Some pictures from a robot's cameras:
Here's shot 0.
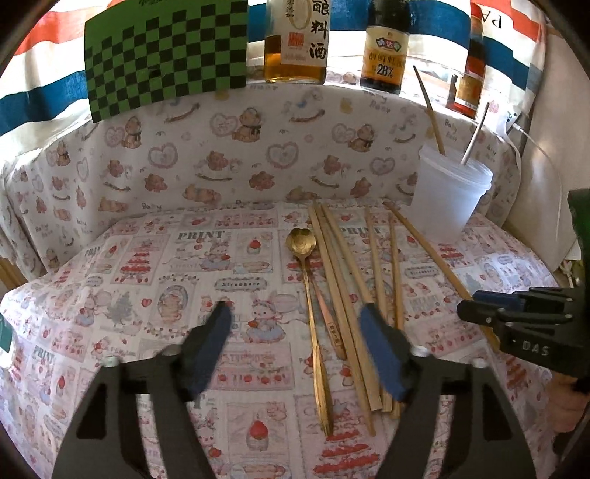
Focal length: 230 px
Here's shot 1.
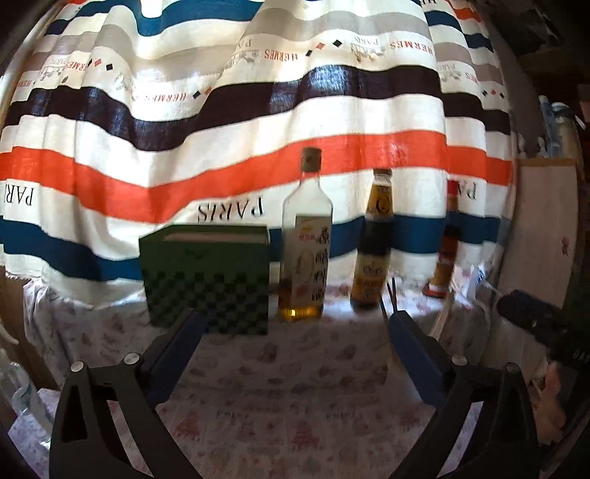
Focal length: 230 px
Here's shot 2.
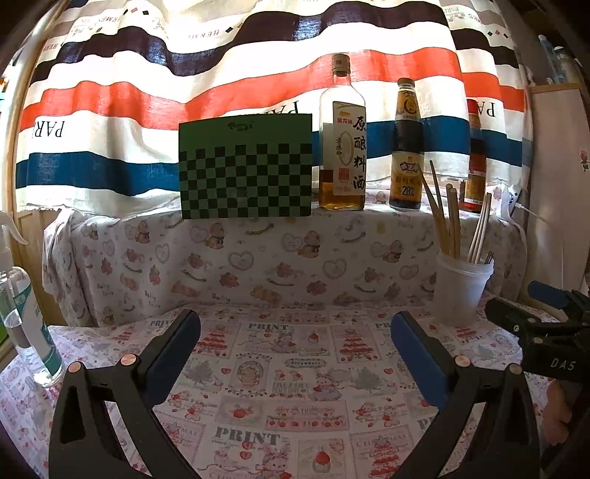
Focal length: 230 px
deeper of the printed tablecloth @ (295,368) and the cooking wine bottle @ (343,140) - the cooking wine bottle
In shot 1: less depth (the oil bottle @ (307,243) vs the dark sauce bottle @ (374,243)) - the oil bottle
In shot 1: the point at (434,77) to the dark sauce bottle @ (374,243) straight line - 327mm
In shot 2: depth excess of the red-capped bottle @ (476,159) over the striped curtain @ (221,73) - 56mm
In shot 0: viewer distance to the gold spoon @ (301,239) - 208mm
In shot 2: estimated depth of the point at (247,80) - 295mm
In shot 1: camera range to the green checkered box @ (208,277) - 261mm
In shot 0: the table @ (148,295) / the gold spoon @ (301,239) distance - 150mm
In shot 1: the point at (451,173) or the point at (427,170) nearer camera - the point at (427,170)
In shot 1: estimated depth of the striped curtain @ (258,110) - 303mm
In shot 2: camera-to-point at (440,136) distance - 288mm
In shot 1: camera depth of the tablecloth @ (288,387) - 341mm
